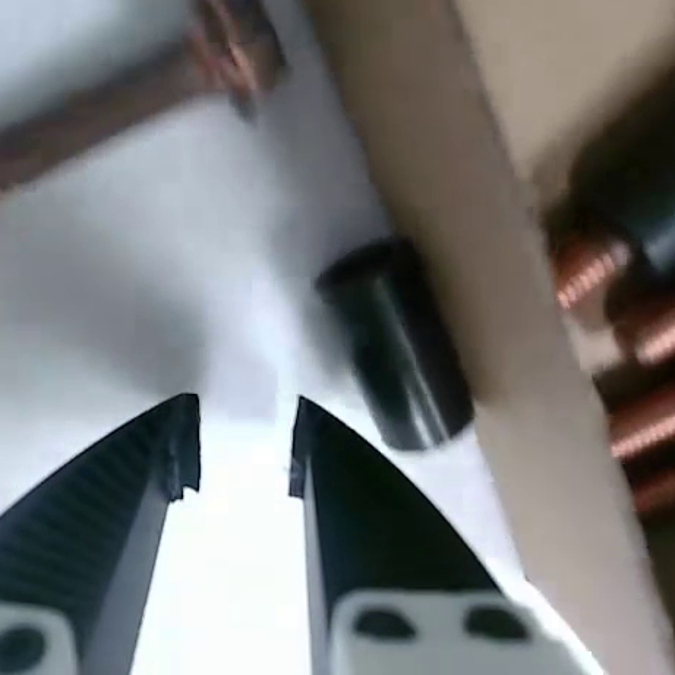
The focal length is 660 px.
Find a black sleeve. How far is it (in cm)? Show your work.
Pixel: (397, 344)
Endpoints: (358, 247), (435, 445)
Span in the image = √((435 - 358)² + (445 - 247)²) = 212 px
Real span ≈ 3.8 cm
Distance from the camera = focal length × real span / span in the image = 660 × 3.8 / 212 = 11.8 cm
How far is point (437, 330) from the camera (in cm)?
11.6
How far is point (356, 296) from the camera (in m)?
0.113
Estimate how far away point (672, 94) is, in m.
0.117
